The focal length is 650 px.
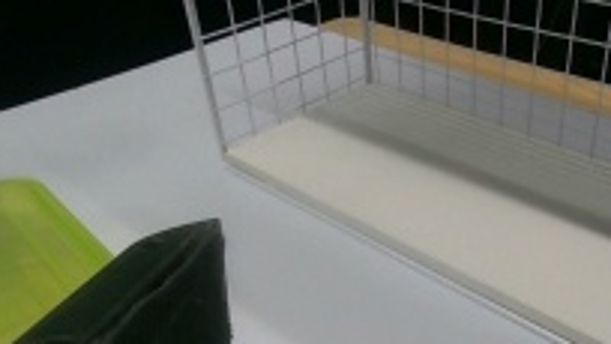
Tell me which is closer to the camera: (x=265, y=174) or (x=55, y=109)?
(x=265, y=174)

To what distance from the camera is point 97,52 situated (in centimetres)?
94.1

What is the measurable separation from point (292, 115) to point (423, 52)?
154mm

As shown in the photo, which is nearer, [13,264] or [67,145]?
[13,264]

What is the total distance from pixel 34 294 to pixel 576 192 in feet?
1.033

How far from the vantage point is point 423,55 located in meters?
0.613

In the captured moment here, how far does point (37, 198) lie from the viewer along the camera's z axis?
41.6 centimetres

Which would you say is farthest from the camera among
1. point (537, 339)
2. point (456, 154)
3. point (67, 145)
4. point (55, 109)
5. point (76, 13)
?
point (76, 13)

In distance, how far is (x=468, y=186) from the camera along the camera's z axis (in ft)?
1.350

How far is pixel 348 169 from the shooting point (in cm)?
45.0

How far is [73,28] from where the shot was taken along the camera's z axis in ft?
3.020

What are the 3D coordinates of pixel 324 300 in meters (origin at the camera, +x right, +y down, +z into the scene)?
(0.012, 0.071, 0.357)

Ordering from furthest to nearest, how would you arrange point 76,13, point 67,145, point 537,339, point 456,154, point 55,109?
point 76,13 → point 55,109 → point 67,145 → point 456,154 → point 537,339

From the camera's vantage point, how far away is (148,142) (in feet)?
1.795

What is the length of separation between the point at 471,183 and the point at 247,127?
20.8 centimetres

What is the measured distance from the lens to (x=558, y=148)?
0.439m

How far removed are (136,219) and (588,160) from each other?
304mm

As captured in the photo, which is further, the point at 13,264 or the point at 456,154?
the point at 456,154

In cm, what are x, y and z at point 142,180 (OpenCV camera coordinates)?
(-11.3, 0.8, 49.5)

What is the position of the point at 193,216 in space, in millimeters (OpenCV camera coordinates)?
(-71, 30, 446)

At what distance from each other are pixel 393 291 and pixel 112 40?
0.706m

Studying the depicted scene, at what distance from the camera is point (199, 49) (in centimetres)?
46.7

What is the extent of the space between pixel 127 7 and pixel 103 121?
0.408 m
